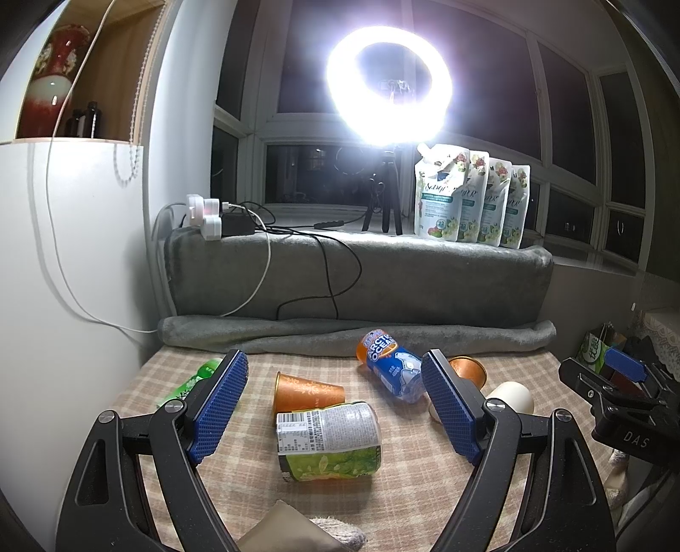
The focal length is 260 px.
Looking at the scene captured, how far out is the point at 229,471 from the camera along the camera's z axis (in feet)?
0.711

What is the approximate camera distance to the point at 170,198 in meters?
0.490

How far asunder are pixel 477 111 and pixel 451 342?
1243 millimetres

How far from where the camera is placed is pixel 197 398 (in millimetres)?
78

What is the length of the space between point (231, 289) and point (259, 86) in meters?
1.031

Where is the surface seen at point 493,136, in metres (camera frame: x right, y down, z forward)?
(0.829, -0.763, 1.028)

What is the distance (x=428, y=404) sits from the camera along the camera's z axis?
34.0 cm

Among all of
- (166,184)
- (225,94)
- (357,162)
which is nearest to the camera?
(166,184)

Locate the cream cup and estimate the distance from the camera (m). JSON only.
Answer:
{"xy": [512, 397], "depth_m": 0.246}

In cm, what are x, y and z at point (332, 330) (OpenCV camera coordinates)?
(-0.3, 8.5, 45.9)

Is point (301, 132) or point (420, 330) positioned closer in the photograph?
point (420, 330)

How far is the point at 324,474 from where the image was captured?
198 mm

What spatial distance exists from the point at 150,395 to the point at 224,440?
0.153m

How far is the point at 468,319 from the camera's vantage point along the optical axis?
486 millimetres

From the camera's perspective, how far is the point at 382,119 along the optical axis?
44.9 cm

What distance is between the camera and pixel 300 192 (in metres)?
1.191

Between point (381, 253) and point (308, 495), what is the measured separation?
0.376 meters

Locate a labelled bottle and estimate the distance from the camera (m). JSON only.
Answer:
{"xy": [327, 442], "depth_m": 0.206}
